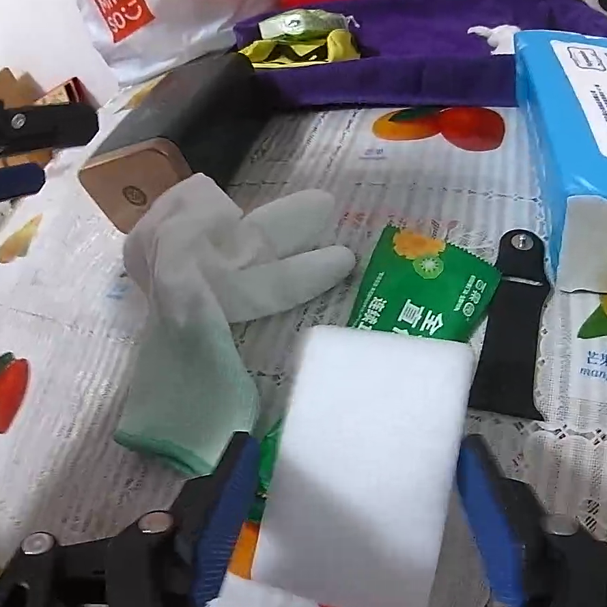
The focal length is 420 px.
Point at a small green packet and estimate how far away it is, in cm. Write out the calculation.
Location: (425, 287)
Edges: (364, 273), (485, 311)
Span in pixels = sqrt((485 - 364)^2 + (311 - 273)^2) = 127 px
Actual span ≈ 5.1 cm
Distance from the camera = focal length * actual span / span in pixels = 420 * 5.1 / 127 = 16.9 cm
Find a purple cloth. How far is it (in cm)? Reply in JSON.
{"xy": [421, 56], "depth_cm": 22.5}
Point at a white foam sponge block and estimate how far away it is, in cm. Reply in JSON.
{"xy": [353, 521], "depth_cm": 10.4}
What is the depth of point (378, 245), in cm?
17.6
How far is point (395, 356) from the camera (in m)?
0.120
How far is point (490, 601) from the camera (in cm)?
10.9
